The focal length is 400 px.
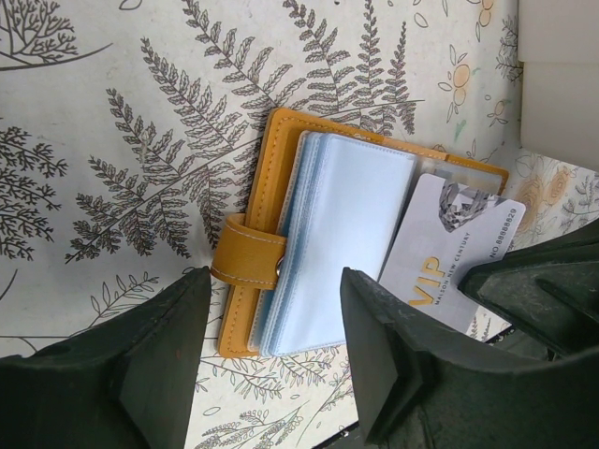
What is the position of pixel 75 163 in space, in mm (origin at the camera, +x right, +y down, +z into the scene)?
(-66, -18, 116)

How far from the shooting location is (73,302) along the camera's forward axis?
0.127 m

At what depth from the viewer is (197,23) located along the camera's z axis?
0.124 metres

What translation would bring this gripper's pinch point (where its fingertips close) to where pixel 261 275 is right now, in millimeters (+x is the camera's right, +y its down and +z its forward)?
(-6, -1, 1)

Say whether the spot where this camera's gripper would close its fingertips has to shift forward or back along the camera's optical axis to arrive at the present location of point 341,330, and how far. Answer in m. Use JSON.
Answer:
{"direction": "forward", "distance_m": 0.037}

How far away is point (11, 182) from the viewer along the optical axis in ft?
0.354

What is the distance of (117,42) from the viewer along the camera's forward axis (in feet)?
0.371

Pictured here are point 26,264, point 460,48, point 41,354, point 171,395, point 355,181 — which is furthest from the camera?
point 460,48

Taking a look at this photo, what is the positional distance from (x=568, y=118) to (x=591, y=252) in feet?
0.243

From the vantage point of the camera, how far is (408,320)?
0.094m

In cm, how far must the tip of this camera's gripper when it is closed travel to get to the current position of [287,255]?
1.1

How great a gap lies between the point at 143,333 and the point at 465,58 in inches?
7.70

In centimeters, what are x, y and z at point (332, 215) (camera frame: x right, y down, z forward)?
(1.3, -0.3, 16.0)

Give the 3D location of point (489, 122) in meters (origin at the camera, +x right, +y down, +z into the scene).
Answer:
(0.107, -0.058, 0.230)

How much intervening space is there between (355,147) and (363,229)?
3.7 cm

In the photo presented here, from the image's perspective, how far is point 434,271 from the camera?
0.639ft

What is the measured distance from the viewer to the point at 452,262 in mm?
194

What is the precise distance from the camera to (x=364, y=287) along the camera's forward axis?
4.74 inches

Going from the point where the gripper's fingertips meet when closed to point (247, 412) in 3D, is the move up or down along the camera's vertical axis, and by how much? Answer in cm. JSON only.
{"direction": "down", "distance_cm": 6.9}

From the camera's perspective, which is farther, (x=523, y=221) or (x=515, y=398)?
(x=523, y=221)

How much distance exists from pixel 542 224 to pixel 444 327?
266 mm

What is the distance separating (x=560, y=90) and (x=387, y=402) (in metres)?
0.203

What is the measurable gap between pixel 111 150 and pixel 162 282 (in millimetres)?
50

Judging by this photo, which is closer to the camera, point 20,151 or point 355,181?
point 20,151

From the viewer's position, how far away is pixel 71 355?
6.7 cm

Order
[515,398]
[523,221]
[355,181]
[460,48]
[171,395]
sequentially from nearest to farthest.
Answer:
[515,398] < [171,395] < [355,181] < [460,48] < [523,221]

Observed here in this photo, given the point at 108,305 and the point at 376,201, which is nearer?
the point at 108,305
